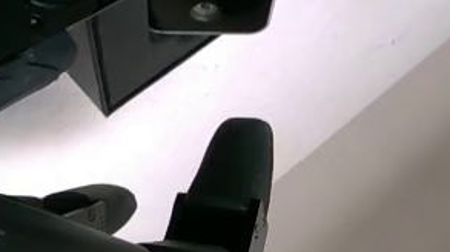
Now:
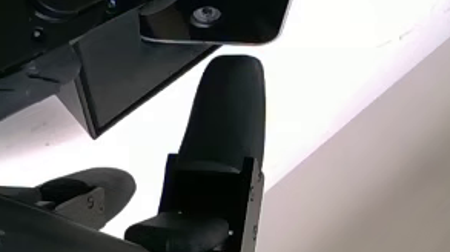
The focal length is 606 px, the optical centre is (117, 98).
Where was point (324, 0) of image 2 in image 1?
[316, 4]
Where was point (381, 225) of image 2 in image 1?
[376, 224]
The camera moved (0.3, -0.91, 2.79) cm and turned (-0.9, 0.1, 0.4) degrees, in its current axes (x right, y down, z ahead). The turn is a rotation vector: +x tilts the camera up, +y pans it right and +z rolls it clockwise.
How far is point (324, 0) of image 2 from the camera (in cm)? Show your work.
Match in image 1: (316, 4)
Lens distortion: small
With the camera's turn undone = (316, 4) rotated by (0.9, -0.1, -0.4) degrees = (315, -7)
Parallax in x = 315 - 324 = -9 px, too small to triangulate
Depth ≈ 34.6 cm
